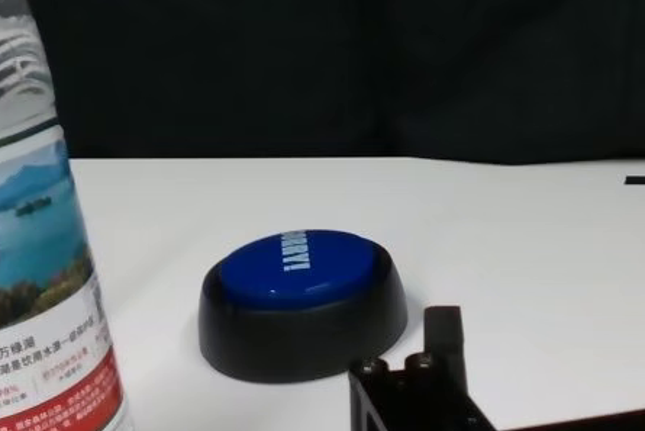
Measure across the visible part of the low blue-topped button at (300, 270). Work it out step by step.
Real span ≈ 6.2 cm
Opposite edges: (221, 275), (373, 266)
Span in the image = √((373 − 221)² + (275 − 266)²) = 152 px
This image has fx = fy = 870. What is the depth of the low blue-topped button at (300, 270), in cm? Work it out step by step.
Depth = focal length × real span ÷ span in the image = 870 × 6.2 ÷ 152 = 35.5 cm
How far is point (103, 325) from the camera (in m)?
0.26
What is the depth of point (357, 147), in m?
0.63
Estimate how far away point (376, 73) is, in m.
0.60
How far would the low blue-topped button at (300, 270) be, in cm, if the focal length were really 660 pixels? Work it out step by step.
Depth = focal length × real span ÷ span in the image = 660 × 6.2 ÷ 152 = 26.9 cm
